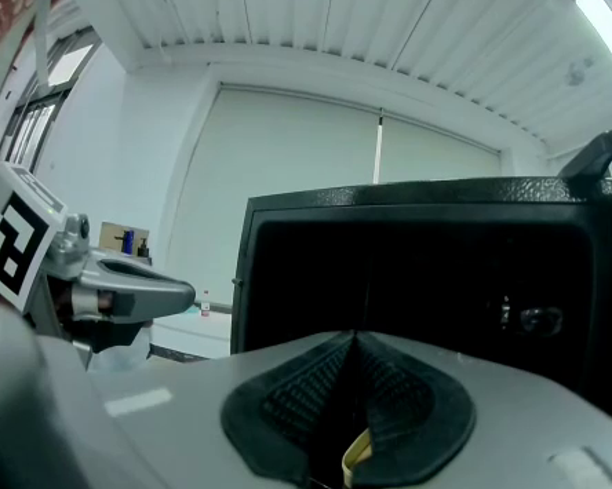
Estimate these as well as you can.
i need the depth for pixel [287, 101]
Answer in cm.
189.1 centimetres.

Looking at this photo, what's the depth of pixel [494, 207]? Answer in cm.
10.0 centimetres.

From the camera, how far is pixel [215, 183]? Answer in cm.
182.6 centimetres.

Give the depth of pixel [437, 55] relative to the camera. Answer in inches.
49.1 inches.

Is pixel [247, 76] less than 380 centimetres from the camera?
Yes.

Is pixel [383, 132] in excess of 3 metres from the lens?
No.

